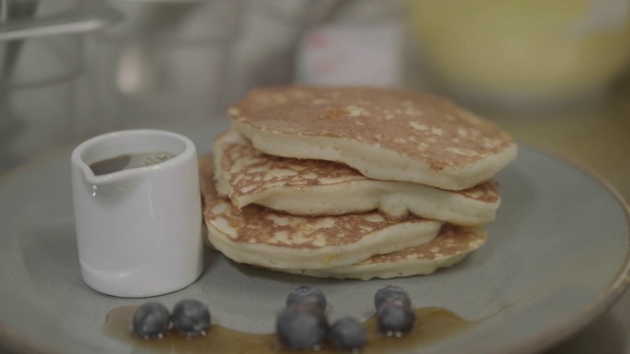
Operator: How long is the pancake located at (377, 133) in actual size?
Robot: Approximately 10.4cm
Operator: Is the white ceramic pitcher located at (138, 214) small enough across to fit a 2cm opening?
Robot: No
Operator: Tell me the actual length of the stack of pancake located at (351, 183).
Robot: Approximately 10.8cm
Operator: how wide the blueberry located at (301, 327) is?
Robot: Approximately 1.6cm
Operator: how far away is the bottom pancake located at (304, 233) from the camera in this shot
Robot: Approximately 39.8cm
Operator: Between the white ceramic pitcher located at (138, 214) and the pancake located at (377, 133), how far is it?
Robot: Approximately 8.8cm
